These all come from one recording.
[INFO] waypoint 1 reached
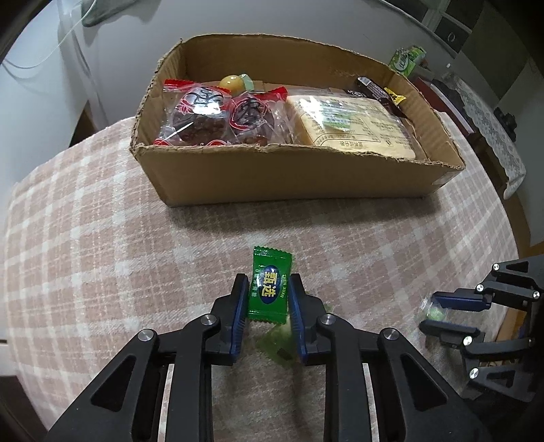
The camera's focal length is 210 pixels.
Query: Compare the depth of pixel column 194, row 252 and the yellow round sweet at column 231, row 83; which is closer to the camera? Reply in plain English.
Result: Comparing how far pixel column 194, row 252 and the yellow round sweet at column 231, row 83 are from the camera, the nearer is pixel column 194, row 252.
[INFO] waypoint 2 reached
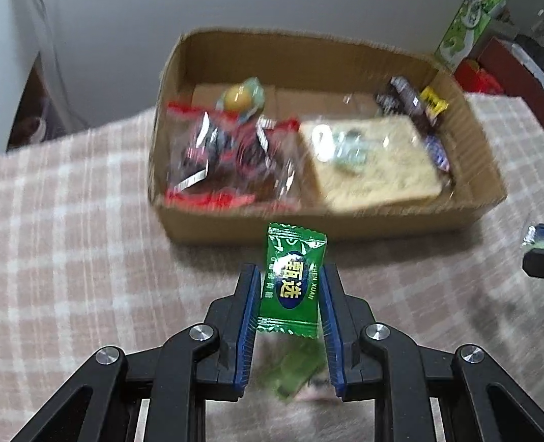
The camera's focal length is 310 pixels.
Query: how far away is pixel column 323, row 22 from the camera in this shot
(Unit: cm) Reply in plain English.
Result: In camera coordinates, pixel column 323, row 22 has a depth of 62.9 centimetres.
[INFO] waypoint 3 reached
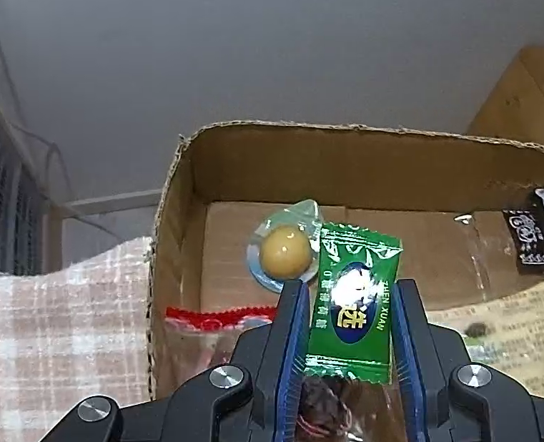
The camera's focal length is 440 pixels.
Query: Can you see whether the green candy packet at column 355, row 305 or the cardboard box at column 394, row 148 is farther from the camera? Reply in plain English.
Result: When the green candy packet at column 355, row 305 and the cardboard box at column 394, row 148 are compared by camera distance, the farther is the cardboard box.
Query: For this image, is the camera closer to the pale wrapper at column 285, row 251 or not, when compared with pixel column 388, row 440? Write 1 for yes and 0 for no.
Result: 0
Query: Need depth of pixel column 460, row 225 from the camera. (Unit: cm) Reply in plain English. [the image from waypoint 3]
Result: In camera coordinates, pixel column 460, row 225 has a depth of 24.6 centimetres.
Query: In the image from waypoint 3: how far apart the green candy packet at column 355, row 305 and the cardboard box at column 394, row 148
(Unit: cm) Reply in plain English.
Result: The distance of the green candy packet at column 355, row 305 from the cardboard box at column 394, row 148 is about 11.2 centimetres.
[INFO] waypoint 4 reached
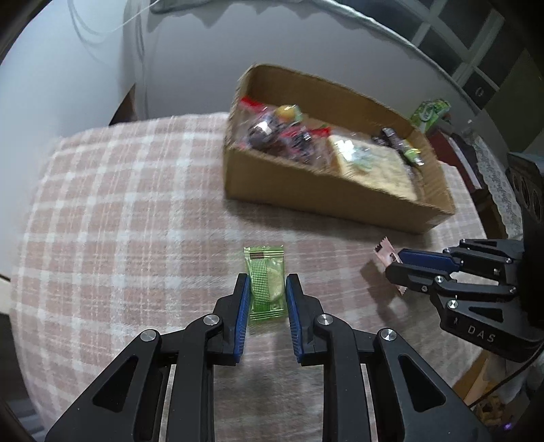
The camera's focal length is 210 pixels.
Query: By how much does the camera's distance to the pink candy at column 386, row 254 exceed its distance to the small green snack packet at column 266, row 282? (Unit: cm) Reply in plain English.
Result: The pink candy at column 386, row 254 sits deeper in the scene than the small green snack packet at column 266, row 282, by 3.4 centimetres.
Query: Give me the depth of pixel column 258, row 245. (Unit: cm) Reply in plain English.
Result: In this image, the depth of pixel column 258, row 245 is roughly 16.9 centimetres.
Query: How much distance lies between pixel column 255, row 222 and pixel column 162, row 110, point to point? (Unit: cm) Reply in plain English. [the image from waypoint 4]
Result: A string stretched from pixel column 255, row 222 to pixel column 162, row 110 would measure 65.2 centimetres.
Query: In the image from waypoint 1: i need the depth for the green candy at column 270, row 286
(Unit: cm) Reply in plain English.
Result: In camera coordinates, the green candy at column 270, row 286 has a depth of 11.8 centimetres.
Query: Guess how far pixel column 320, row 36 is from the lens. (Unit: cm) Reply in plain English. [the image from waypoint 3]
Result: Seen from the camera, pixel column 320, row 36 lies at a depth of 63.2 centimetres.
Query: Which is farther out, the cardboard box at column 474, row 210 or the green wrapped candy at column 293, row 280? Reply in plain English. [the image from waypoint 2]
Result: Looking at the cardboard box at column 474, row 210 and the green wrapped candy at column 293, row 280, the one further back is the cardboard box.
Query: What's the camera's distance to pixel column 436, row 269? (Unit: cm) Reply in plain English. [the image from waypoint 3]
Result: Relative to the camera, pixel column 436, row 269 sits at a depth of 23.3 centimetres.
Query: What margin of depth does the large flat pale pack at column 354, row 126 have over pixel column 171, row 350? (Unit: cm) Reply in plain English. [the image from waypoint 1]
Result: From the viewpoint, the large flat pale pack at column 354, row 126 is farther than pixel column 171, row 350 by approximately 7.7 centimetres.
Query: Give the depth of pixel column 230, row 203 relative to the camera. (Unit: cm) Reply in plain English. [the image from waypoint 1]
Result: The distance between the camera and pixel column 230, row 203 comes out to 14.2 centimetres.
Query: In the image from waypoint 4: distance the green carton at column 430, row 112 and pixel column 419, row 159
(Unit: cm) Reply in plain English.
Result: The distance from the green carton at column 430, row 112 to pixel column 419, row 159 is 73.4 centimetres.
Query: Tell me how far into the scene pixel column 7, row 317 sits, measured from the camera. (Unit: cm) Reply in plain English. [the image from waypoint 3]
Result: Pixel column 7, row 317 sits 20.3 centimetres from the camera.
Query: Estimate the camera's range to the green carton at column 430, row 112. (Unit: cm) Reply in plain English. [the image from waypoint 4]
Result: The distance between the lens and the green carton at column 430, row 112 is 58.3 centimetres.
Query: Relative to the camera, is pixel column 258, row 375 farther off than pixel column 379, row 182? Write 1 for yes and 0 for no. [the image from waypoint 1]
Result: 0
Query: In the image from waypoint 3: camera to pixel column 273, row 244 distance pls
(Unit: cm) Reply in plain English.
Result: The z-distance from the camera to pixel column 273, row 244 is 21.1 centimetres.
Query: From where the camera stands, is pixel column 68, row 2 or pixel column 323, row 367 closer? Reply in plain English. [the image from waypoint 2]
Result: Looking at pixel column 68, row 2 and pixel column 323, row 367, the camera sits closer to pixel column 323, row 367.
